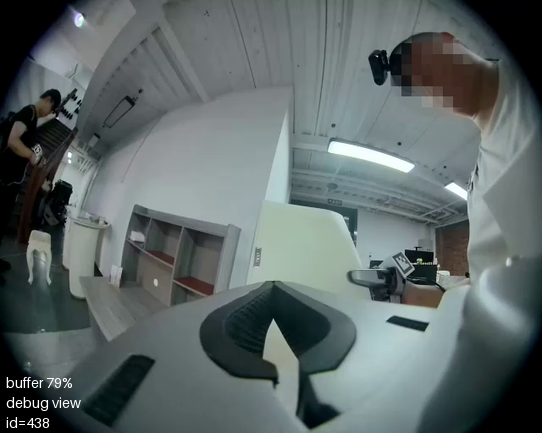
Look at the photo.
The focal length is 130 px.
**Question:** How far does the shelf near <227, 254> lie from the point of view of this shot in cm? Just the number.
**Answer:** 54.7

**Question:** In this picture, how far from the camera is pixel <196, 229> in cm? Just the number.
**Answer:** 59.1

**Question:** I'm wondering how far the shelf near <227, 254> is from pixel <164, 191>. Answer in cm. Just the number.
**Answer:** 82.0

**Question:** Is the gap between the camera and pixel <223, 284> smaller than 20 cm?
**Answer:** no

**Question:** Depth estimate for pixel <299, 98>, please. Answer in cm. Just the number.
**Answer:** 121.4

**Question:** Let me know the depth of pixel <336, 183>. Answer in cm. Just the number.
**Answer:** 259.4

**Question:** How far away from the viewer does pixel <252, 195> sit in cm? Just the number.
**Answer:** 72.6

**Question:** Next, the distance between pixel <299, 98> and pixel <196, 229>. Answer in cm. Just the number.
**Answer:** 176.9

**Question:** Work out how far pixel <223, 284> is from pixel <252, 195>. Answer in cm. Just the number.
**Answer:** 49.1

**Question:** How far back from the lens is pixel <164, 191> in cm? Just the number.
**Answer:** 85.2

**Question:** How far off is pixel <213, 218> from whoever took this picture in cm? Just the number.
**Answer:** 71.0

